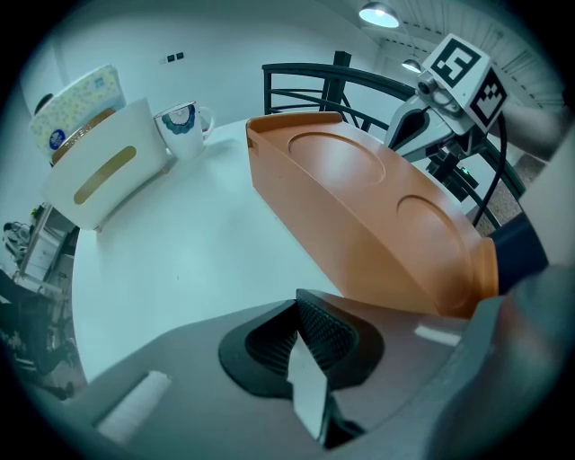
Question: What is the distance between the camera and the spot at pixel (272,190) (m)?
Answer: 0.129m.

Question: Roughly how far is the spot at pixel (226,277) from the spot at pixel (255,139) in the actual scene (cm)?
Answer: 12.7cm.

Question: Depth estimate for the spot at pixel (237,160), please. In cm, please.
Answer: 20.7cm.

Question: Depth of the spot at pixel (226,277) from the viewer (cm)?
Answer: 11.6cm.

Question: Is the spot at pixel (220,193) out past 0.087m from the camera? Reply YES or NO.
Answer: YES.

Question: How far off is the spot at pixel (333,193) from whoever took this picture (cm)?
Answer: 7.4cm.

